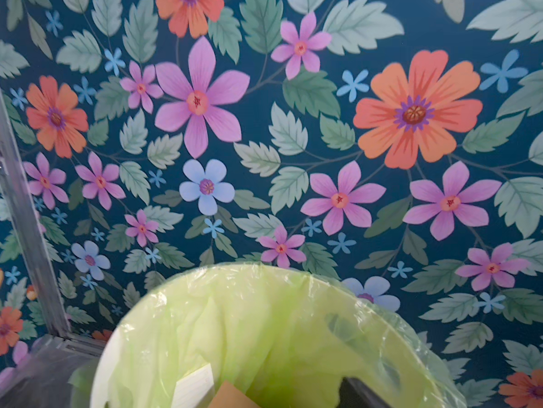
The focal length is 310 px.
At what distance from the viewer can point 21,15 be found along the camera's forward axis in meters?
0.378

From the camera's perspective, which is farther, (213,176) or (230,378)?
(213,176)

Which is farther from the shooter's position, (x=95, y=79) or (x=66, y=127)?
(x=66, y=127)

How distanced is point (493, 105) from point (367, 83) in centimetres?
12.7

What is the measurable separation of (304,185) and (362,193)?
7.3cm

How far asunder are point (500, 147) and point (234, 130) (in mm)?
299

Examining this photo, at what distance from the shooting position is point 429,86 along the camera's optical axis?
395mm

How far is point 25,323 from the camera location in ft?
1.684

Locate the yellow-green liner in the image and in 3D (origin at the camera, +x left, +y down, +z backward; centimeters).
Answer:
(245, 314), at (3.3, 12.2, -35.8)

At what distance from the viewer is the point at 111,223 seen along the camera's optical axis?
0.494 m

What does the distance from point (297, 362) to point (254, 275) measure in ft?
0.352

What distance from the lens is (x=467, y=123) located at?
40.9 cm

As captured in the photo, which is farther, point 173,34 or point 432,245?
point 432,245

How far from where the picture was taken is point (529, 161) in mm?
421

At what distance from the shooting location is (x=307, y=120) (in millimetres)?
414

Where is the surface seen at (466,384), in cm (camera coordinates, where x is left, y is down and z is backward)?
(-29.3, 26.7, -55.8)

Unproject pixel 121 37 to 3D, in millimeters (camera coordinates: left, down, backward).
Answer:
(199, -209, -383)

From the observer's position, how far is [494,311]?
0.502 meters
